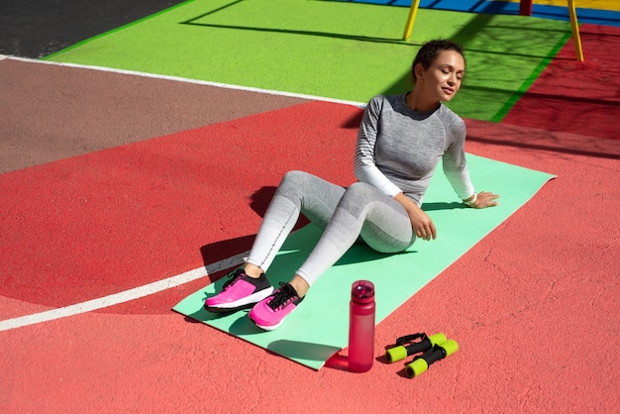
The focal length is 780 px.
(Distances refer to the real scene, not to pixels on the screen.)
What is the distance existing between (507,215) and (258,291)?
215 centimetres

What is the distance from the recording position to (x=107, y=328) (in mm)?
4609

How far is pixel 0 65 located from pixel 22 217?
4.25m

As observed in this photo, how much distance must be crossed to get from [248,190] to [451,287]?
2.01 meters

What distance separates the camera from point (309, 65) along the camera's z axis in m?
9.18

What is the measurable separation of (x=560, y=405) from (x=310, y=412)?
126cm

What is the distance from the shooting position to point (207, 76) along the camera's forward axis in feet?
29.2

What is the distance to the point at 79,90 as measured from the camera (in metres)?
8.59

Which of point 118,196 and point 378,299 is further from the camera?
point 118,196

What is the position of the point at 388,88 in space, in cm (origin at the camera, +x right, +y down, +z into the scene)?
(84, -127, 840)

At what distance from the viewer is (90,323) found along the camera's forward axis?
466cm

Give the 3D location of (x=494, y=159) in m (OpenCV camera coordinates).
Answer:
(1.60, -0.41, 6.78)

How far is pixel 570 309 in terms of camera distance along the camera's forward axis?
15.5ft

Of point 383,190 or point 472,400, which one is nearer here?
point 472,400

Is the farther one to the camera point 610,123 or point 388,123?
point 610,123

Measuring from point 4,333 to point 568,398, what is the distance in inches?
125

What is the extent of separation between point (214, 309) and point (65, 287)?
116cm

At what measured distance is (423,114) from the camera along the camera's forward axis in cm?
502

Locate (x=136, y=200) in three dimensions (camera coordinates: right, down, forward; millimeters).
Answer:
(-1362, -50, 6137)

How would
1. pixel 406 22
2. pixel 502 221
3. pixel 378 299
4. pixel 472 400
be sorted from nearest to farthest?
pixel 472 400
pixel 378 299
pixel 502 221
pixel 406 22

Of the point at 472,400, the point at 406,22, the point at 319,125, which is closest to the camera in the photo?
the point at 472,400

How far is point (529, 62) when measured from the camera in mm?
9125

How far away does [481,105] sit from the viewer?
26.3ft
